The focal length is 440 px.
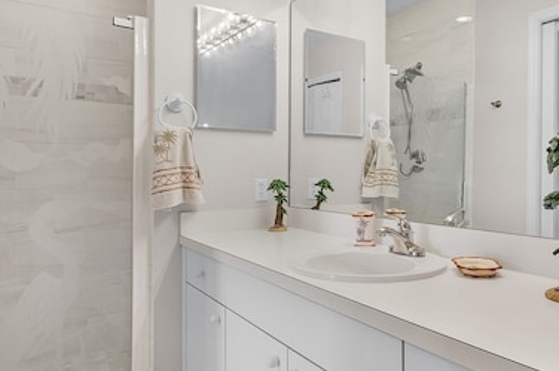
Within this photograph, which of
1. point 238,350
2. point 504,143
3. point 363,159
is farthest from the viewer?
point 363,159

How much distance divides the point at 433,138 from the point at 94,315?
1823mm

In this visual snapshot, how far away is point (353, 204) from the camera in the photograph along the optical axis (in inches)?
74.4

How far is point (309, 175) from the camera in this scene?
7.08 feet

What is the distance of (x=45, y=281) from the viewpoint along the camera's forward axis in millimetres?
2268

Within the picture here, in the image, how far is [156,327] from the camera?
6.70ft

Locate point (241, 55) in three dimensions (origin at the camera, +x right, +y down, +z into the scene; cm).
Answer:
(-17, -63, 216)

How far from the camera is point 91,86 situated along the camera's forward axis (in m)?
2.24

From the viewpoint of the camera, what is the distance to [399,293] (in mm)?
971

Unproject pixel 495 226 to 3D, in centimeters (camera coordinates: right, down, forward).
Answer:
(65, 12, 122)

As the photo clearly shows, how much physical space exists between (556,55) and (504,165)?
331 mm

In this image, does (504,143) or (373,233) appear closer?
(504,143)

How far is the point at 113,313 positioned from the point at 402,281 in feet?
5.42

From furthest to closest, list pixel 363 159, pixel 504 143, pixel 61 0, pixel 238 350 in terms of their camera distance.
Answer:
pixel 61 0
pixel 363 159
pixel 238 350
pixel 504 143

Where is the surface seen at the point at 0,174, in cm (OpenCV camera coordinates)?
(-121, -5, 216)

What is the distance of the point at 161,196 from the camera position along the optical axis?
1.88 metres

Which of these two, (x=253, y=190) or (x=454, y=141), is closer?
(x=454, y=141)

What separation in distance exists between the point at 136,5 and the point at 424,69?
2.00m

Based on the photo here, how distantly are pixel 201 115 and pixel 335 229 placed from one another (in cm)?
81

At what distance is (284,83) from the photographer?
7.51 ft

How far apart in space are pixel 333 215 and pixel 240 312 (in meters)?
0.68

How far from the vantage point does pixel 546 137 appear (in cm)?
109

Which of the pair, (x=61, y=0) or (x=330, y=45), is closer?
(x=330, y=45)
